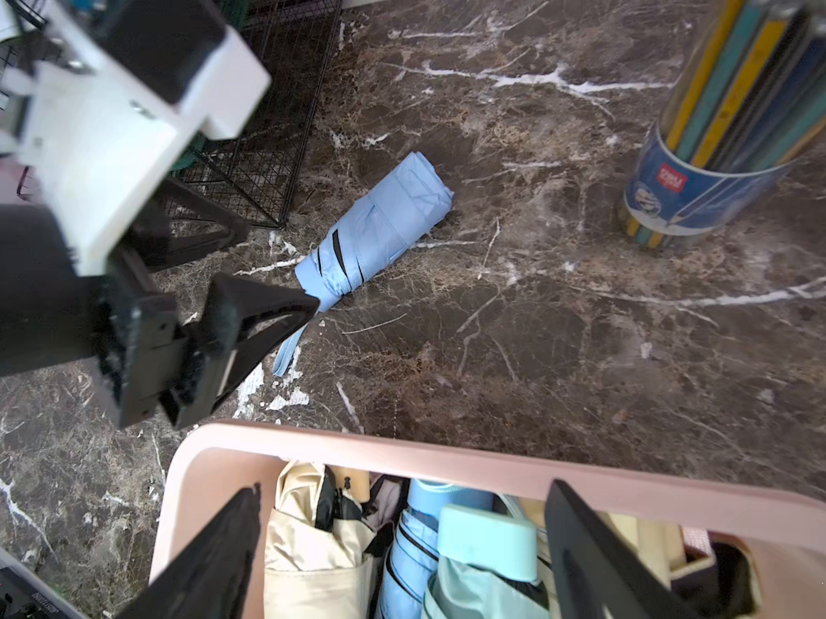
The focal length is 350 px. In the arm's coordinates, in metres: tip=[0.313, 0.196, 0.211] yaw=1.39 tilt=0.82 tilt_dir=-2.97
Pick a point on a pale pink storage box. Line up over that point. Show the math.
Pale pink storage box: pixel (428, 456)
Where the gripper would land: (442, 482)
Offset right in the image ≈ -0.005 m
Offset up in the image ≈ 0.008 m
Image right, in the arm's axes = (cos(yaw), sin(yaw)) = (cos(1.39), sin(1.39)) = (0.180, 0.984)
Image up, in the arm's axes = (-sin(yaw), cos(yaw)) = (-0.984, 0.180)
Move = offset right × image right + offset up × image up = -0.005 × (0.180, 0.984) + 0.008 × (-0.984, 0.180) = (-0.009, -0.003) m
New position = tip + move = (0.313, 0.196) + (-0.009, -0.003) = (0.304, 0.193) m
Length of the move = √((-0.009)² + (-0.003)²) = 0.009 m
Lined up before moving (within 0.02 m)? 0.009 < 0.02, so yes
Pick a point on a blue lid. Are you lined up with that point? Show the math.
Blue lid: pixel (696, 176)
Where the gripper would land: (442, 482)
Offset right in the image ≈ 0.131 m
Offset up in the image ≈ 0.137 m
Image right, in the arm's axes = (cos(yaw), sin(yaw)) = (cos(1.39), sin(1.39)) = (0.180, 0.984)
Image up, in the arm's axes = (-sin(yaw), cos(yaw)) = (-0.984, 0.180)
Move = offset right × image right + offset up × image up = 0.131 × (0.180, 0.984) + 0.137 × (-0.984, 0.180) = (-0.111, 0.154) m
New position = tip + move = (0.313, 0.196) + (-0.111, 0.154) = (0.202, 0.350) m
Length of the move = √((-0.111)² + 0.154²) = 0.190 m
Lined up (within 0.02 m)? 0.190 ≥ 0.02, so no
